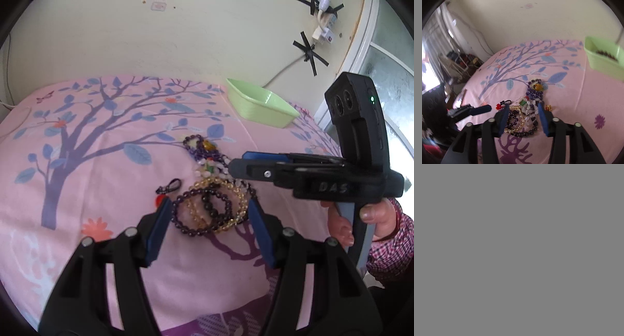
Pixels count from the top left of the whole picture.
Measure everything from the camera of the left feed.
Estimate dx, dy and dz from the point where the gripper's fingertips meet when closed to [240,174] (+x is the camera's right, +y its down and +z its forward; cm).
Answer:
(3.0, -2.5, 1.8)

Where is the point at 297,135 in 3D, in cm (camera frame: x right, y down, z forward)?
(23.5, -7.7, 37.5)

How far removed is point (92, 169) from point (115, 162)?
31 mm

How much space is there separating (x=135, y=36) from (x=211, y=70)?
235 millimetres

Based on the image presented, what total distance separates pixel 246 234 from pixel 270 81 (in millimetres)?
508

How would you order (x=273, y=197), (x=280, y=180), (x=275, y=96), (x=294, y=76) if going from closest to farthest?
1. (x=280, y=180)
2. (x=273, y=197)
3. (x=275, y=96)
4. (x=294, y=76)

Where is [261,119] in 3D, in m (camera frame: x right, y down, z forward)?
(0.118, -0.101, 0.337)

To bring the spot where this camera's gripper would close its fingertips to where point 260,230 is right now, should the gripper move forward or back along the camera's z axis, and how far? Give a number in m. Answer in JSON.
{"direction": "back", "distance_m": 0.042}

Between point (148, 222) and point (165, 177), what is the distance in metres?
0.091

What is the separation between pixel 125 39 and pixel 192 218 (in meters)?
0.422

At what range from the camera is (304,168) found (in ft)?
0.315

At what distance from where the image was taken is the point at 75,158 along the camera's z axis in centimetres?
14.8

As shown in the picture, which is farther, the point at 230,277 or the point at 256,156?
the point at 256,156

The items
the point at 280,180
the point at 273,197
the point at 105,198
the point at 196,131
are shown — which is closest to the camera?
the point at 280,180

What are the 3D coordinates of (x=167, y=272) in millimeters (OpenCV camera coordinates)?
(-34, 90, 107)

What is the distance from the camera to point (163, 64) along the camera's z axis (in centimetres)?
35.3

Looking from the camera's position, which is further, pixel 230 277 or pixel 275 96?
pixel 275 96

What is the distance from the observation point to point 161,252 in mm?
118

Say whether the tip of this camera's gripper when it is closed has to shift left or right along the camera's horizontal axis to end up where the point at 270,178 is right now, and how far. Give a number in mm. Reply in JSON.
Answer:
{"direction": "right", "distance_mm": 52}

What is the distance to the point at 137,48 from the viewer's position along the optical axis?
0.295 meters

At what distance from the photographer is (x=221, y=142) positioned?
249 mm

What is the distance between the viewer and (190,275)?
0.111 m

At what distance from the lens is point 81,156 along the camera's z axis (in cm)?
15.3

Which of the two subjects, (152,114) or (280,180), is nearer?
(280,180)

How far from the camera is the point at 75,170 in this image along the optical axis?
0.139m

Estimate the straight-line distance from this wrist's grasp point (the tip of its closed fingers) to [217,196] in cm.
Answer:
4.0

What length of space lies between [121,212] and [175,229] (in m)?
0.055
